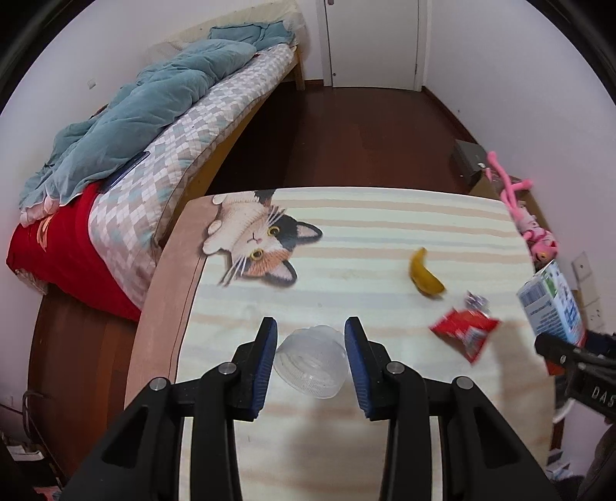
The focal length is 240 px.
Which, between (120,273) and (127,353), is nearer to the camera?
(120,273)

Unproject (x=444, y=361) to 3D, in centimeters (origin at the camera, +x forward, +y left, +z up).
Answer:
(20.3, -14.0, -10.4)

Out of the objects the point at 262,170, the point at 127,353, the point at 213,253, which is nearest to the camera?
the point at 213,253

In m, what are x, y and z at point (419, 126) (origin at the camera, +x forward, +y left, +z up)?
(1.261, -0.722, 0.898)

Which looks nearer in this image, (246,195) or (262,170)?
(246,195)

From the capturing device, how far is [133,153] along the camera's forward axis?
0.423 m

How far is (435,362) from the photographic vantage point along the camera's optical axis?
205 mm

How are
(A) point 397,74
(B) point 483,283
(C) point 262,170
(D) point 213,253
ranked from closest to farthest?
(B) point 483,283 → (D) point 213,253 → (C) point 262,170 → (A) point 397,74

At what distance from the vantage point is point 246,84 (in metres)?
0.673

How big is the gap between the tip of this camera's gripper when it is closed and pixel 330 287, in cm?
13.3

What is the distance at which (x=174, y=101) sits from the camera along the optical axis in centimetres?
47.7

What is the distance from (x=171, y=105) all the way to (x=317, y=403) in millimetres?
756

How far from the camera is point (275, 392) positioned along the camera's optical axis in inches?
8.15

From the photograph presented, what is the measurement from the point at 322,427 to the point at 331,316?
11.6 centimetres

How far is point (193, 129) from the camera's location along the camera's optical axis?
18.30 inches

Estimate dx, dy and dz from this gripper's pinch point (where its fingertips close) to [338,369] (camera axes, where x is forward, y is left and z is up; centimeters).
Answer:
(0.3, -1.7, -3.1)

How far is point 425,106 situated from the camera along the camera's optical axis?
4.744ft

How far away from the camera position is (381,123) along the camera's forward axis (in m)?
1.276

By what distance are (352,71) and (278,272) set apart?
7.221 ft

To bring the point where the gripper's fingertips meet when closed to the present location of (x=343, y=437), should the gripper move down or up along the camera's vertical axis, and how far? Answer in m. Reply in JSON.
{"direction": "down", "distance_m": 0.132}

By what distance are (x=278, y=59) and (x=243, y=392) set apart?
1.464 metres

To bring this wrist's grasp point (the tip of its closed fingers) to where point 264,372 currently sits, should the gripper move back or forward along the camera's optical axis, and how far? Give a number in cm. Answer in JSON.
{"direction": "back", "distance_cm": 4.8}

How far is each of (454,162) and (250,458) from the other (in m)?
1.434

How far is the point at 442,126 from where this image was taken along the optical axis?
4.150ft

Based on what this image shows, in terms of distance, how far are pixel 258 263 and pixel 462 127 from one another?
166.5 centimetres

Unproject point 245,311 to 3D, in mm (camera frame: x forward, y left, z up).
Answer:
(255, 74, -56)

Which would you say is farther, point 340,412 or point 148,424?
point 340,412
